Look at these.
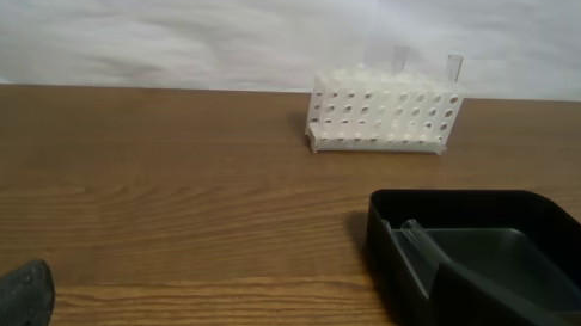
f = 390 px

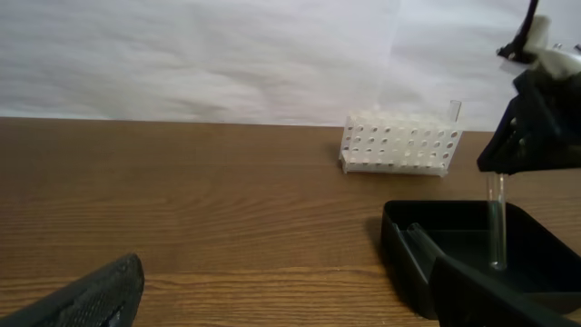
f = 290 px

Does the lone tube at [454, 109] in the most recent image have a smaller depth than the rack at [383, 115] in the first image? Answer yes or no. no
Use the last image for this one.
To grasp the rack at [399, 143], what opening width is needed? 0.10 meters
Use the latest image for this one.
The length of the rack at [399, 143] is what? 0.19 meters
